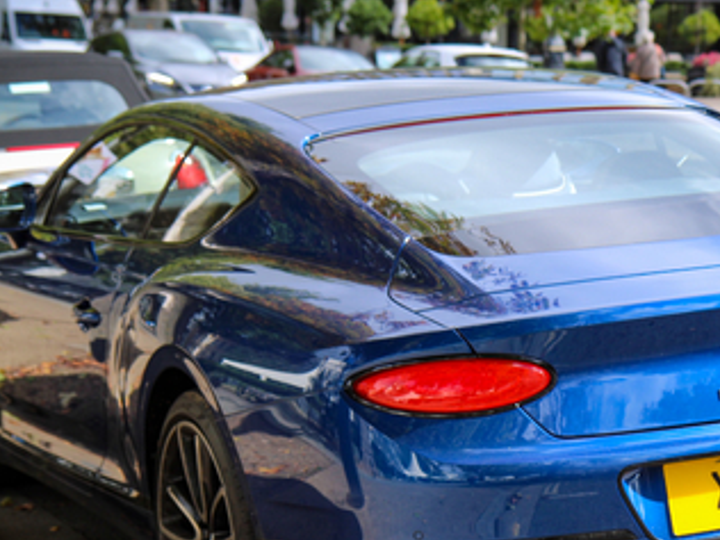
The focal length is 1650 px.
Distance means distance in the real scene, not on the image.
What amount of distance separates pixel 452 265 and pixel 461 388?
15.1 inches

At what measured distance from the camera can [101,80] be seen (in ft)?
31.3

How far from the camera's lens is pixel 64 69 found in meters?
9.49

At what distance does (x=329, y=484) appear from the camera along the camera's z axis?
3526 mm

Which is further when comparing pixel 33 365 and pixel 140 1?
pixel 140 1

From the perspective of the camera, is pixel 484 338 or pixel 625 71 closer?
pixel 484 338

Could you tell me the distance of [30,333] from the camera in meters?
5.44

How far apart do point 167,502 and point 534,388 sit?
1363mm

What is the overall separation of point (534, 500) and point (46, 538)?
9.83 ft

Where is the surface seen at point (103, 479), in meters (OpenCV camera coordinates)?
(-0.75, 0.62, 4.93)

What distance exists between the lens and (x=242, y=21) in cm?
3034

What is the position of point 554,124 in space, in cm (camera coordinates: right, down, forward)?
(54, -41, 460)

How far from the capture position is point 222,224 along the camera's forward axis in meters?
4.41

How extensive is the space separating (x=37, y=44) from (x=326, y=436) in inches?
1180

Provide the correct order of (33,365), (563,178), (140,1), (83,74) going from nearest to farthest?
(563,178), (33,365), (83,74), (140,1)

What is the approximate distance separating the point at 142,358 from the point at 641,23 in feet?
161

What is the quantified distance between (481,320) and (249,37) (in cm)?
2685

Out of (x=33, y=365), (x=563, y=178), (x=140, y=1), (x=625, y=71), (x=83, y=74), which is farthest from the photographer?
(x=140, y=1)

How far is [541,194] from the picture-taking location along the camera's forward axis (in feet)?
13.8

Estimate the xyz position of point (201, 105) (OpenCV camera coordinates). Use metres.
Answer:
(-0.46, -0.48, 4.94)

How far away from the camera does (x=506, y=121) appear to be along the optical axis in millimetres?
4571

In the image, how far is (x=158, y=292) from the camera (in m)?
4.41

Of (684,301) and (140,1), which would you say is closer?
(684,301)
